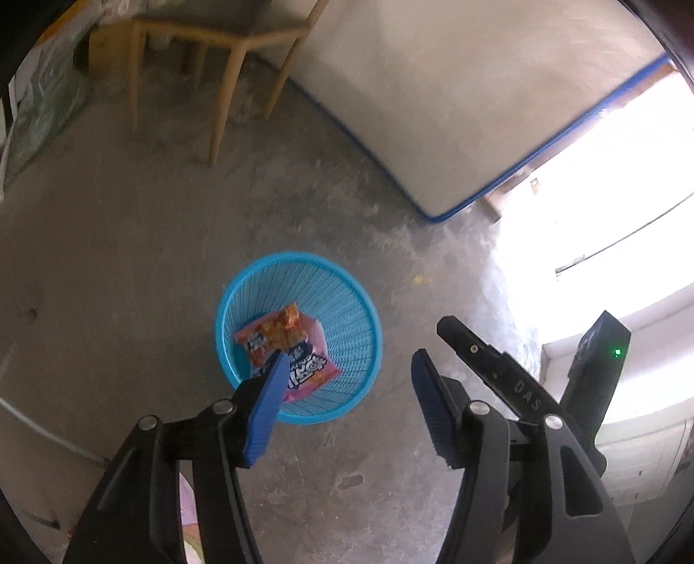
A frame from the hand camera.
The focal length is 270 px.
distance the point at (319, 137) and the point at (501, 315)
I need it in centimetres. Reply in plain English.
Straight line: 104.3 centimetres.
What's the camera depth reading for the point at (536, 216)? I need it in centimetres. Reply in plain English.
The point at (536, 216) sits about 194.0 centimetres away.
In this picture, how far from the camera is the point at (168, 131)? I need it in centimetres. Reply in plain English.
Approximately 57.3 centimetres.
